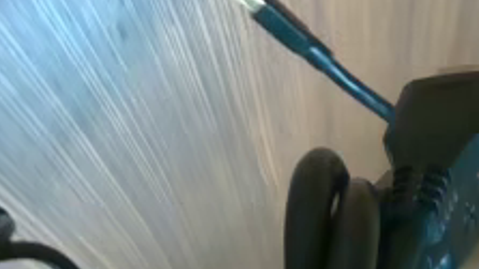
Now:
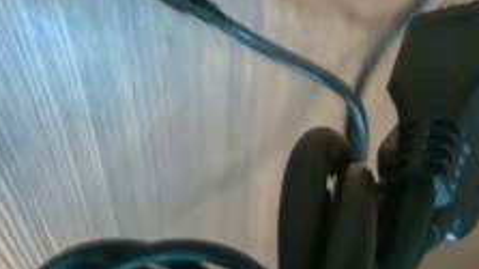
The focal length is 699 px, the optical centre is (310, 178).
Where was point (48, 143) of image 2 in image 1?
[44, 156]
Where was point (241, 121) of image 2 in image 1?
[218, 84]
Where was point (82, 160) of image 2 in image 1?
[82, 162]
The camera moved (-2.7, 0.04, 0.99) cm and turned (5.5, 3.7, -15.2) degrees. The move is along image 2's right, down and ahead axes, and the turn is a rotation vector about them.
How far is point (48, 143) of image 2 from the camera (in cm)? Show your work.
Match in image 1: (44, 156)
Lens distortion: small
Without the rotation = (44, 156) rotated by (-5.5, -3.7, 15.2) degrees = (-1, 146)
Disparity in x = -1 - 48 = -49 px
Pixels from centre = -1 - 310 = -311 px
Depth = (focal length × move right - pixels from centre × move ahead) / disparity = (699 × (-2.7) - (-311) × 0.99) / (-49) = (-1887.3 - (-307.89)) / (-49) = -1579.41 / (-49) = 32.2 cm
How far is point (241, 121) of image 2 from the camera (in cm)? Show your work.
Match in image 1: (218, 84)
Lens distortion: small
Without the rotation = (218, 84) rotated by (-5.5, -3.7, 15.2) degrees = (192, 124)
Disparity in x = 192 - 241 = -49 px
Pixels from centre = 192 - 310 = -118 px
Depth = (focal length × move right - pixels from centre × move ahead) / disparity = (699 × (-2.7) - (-118) × 0.99) / (-49) = (-1887.3 - (-116.82)) / (-49) = -1770.48 / (-49) = 36.1 cm
